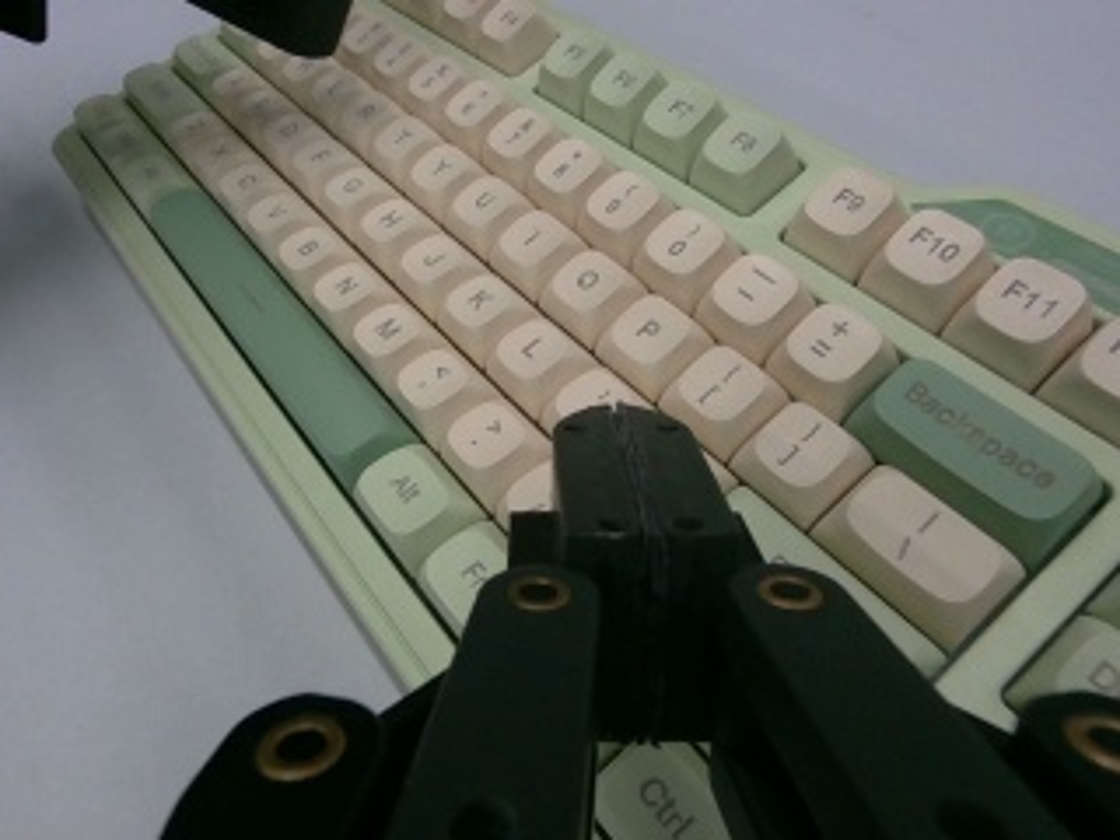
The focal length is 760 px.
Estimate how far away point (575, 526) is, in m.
0.077
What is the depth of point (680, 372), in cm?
14.5
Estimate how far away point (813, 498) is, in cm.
12.6
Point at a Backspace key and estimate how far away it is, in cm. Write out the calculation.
Pixel: (978, 460)
Edges: (946, 501), (1009, 413)
Size in the image = sqrt((1009 - 946)**2 + (501 - 413)**2) = 108 px
Actual size ~ 1.8 cm
Distance = focal length * actual size / size in the image = 760 * 1.8 / 108 = 12.7 cm
